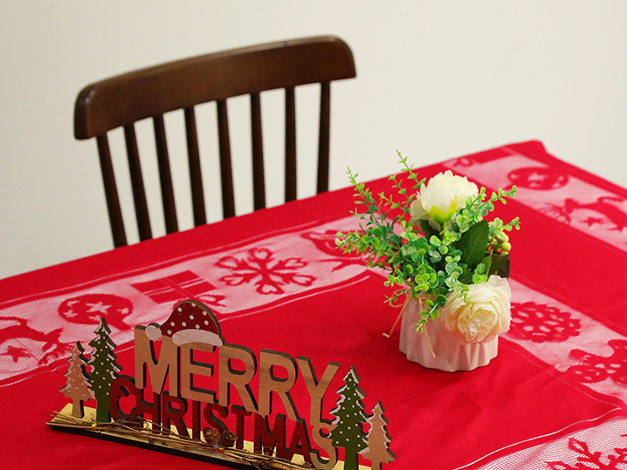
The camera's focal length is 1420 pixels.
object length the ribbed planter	0.3 ft
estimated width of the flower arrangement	0.6 ft
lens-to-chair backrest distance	6.8 ft
